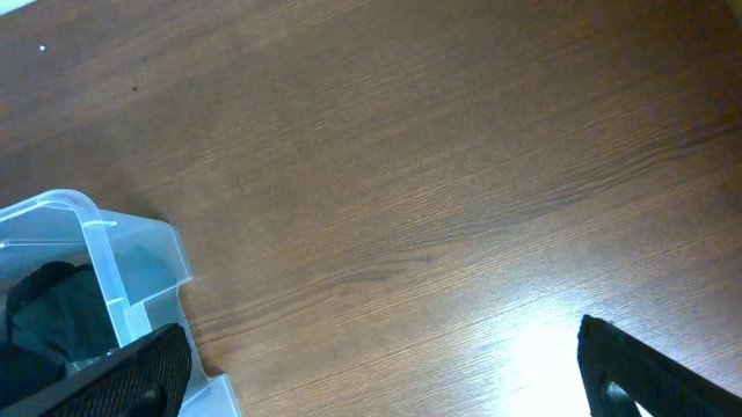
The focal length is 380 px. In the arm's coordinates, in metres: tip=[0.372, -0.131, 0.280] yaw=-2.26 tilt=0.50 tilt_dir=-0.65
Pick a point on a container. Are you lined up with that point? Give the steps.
Container: pixel (55, 226)
Going straight down, the gripper lands at: (376, 261)
Offset right in the image ≈ -0.267 m
Offset up in the image ≈ 0.033 m
Image right, in the arm's axes = (cos(yaw), sin(yaw)) = (cos(-2.26), sin(-2.26)) = (-0.636, -0.772)
Image up, in the arm's axes = (-sin(yaw), cos(yaw)) = (0.772, -0.636)
Move = offset right * image right + offset up * image up = -0.267 * (-0.636, -0.772) + 0.033 * (0.772, -0.636) = (0.195, 0.185) m
Target = tip + move = (0.372, -0.131) + (0.195, 0.185) = (0.567, 0.054) m
Length of the move = sqrt(0.195^2 + 0.185^2) = 0.269 m
Lined up (within 0.02 m)? 0.269 >= 0.02, so no
